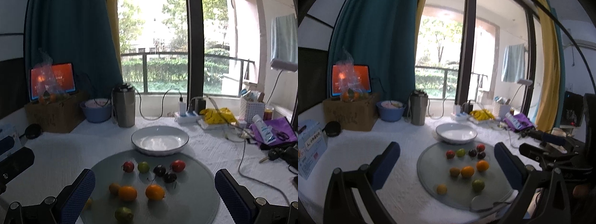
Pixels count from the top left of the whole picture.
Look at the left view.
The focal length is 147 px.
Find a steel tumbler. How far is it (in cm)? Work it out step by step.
Pixel: (124, 104)
Endpoints: (123, 83), (123, 127)
Span in the image = 127 - 83 = 44 px
True span ≈ 18.0 cm
Depth = focal length × true span / span in the image = 147 × 18.0 / 44 = 60.1 cm
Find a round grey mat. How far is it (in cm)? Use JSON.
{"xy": [194, 200], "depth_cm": 26.2}
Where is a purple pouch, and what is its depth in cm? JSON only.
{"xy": [275, 133], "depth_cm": 40.2}
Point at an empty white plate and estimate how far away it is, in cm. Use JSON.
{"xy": [159, 141], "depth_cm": 48.0}
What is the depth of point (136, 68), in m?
2.050
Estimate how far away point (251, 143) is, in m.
0.428
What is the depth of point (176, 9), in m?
1.571
